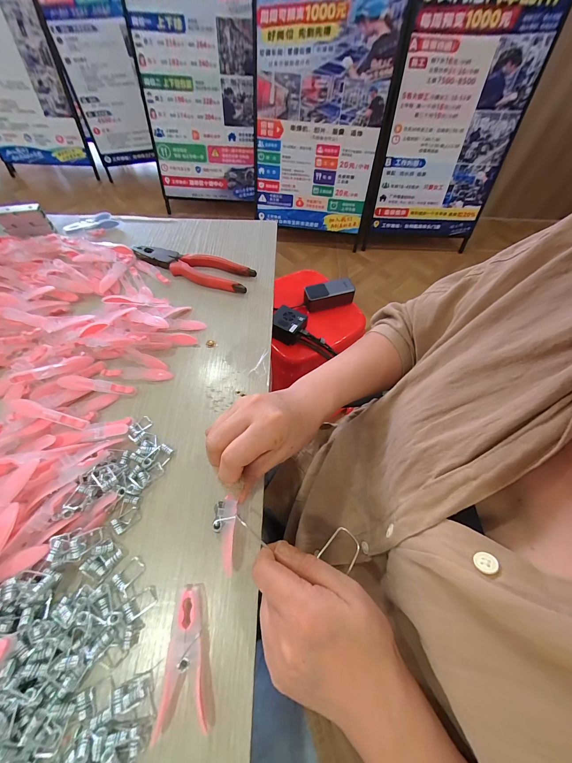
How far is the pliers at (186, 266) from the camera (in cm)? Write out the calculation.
Edge pixels: (131, 249), (254, 277)
True size across the line of sight ~ 17.8 cm
Size in the image = sqrt((254 - 131)**2 + (277 - 249)**2) = 126 px
Focal length ~ 280 px
Depth = focal length * true size / size in the image = 280 * 17.8 / 126 = 39.6 cm
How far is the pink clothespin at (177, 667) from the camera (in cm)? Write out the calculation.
Edge pixels: (184, 587), (155, 745)
True size across the line of sight ~ 11.7 cm
Size in the image = sqrt((184 - 155)**2 + (745 - 587)**2) = 161 px
Depth = focal length * true size / size in the image = 280 * 11.7 / 161 = 20.3 cm
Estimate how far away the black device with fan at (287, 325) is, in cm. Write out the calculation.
Edge pixels: (287, 306), (287, 345)
True size across the line of sight ~ 9.3 cm
Size in the image = 345 - 306 = 39 px
Depth = focal length * true size / size in the image = 280 * 9.3 / 39 = 66.8 cm
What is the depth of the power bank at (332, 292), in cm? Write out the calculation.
Edge pixels: (303, 300), (355, 288)
True size across the line of sight ~ 13.7 cm
Size in the image = sqrt((355 - 303)**2 + (300 - 288)**2) = 53 px
Depth = focal length * true size / size in the image = 280 * 13.7 / 53 = 72.4 cm
